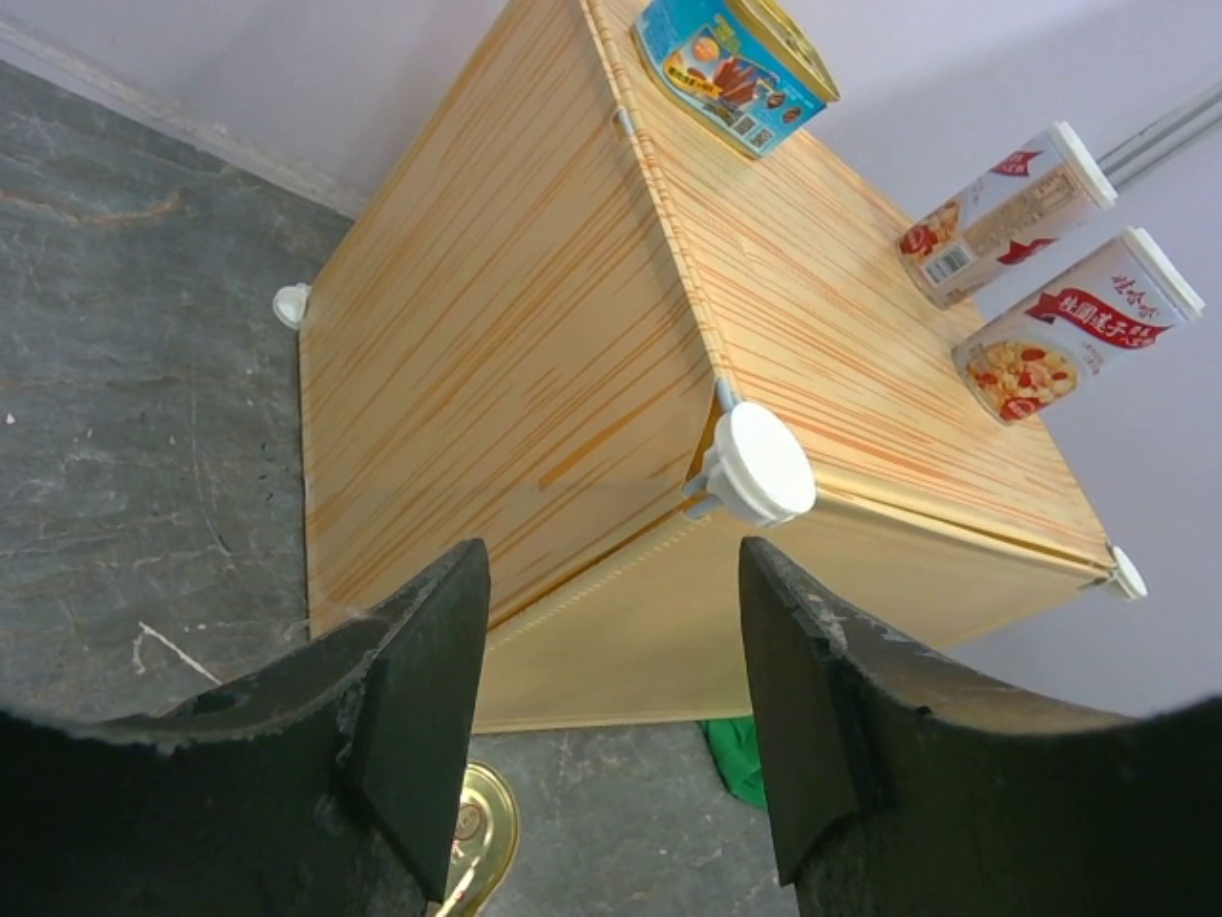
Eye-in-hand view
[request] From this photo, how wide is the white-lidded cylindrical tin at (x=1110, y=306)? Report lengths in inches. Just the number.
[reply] 2.4
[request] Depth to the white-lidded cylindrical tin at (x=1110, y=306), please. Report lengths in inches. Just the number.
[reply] 16.6
